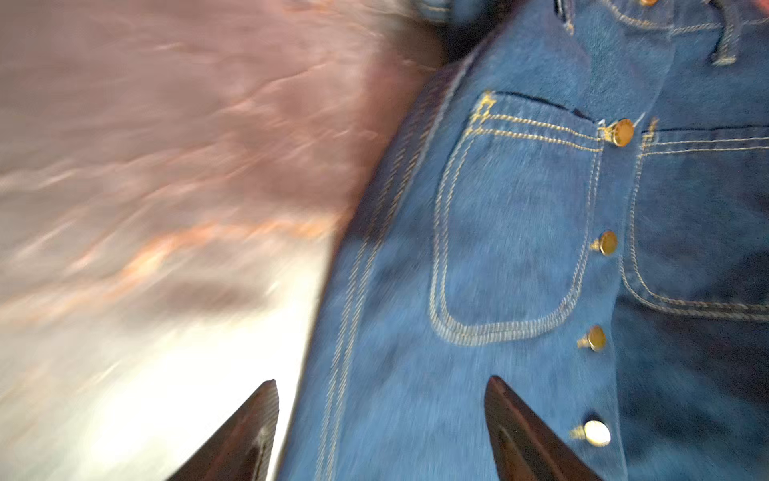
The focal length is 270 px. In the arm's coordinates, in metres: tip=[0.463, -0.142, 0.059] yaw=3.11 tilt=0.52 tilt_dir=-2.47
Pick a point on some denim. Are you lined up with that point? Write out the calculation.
Denim: at (516, 229)
Going straight down, the gripper lands at: (341, 333)
Gap right in the image ≈ 0.089 m
Gap up in the image ≈ 0.049 m
Image right, in the arm's axes = (cos(yaw), sin(yaw)) = (cos(3.11), sin(3.11)) = (-1.000, 0.032)
Image up, in the arm's axes = (-sin(yaw), cos(yaw)) = (-0.032, -1.000)
Move = gap right × image right + gap up × image up = 0.089 × (-1.000, 0.032) + 0.049 × (-0.032, -1.000) = (-0.091, -0.046) m
Target = tip + move = (0.463, -0.142) + (-0.091, -0.046) = (0.372, -0.188) m
Distance to move = √((-0.091)² + (-0.046)²) = 0.102 m
Lined up (within 0.02 m)? 0.102 ≥ 0.02, so no
